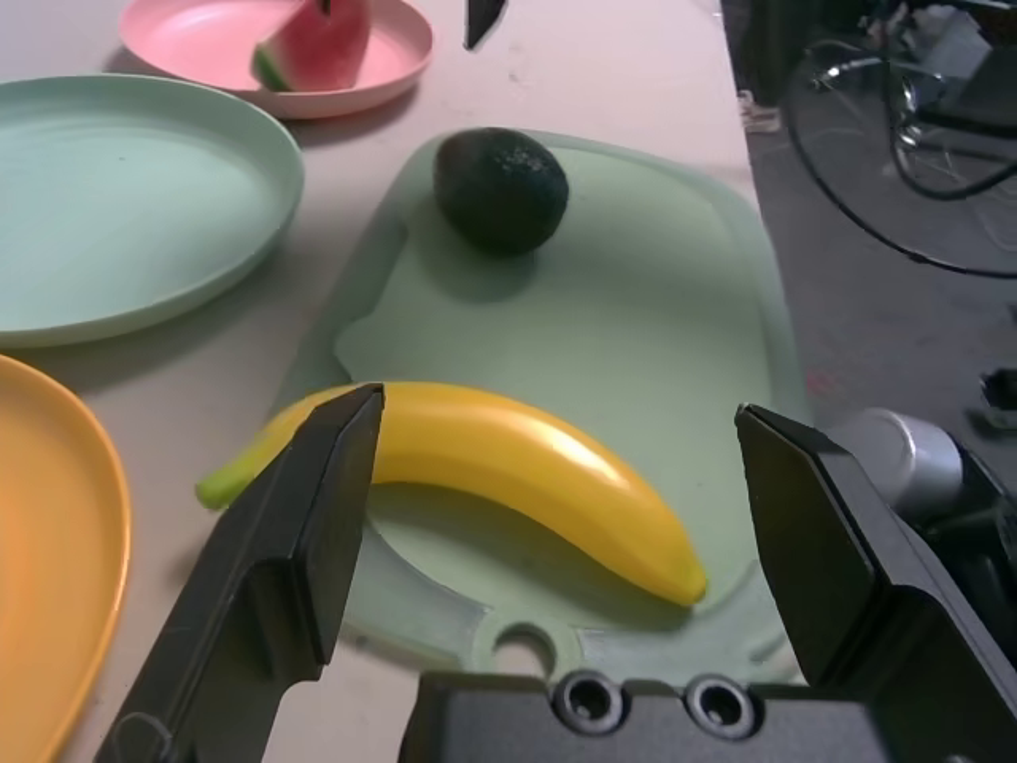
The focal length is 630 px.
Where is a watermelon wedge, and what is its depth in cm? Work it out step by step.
Position in the image: (310, 40)
Endpoints: (258, 46), (367, 46)
Apparent size = 367 - 258 = 109 px
Physical size ≈ 6.6 cm
Distance from the camera = focal length · physical size / apparent size = 630 · 6.6 / 109 = 38.1 cm
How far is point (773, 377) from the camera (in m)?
0.267
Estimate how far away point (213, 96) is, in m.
0.319
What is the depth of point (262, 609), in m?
0.079
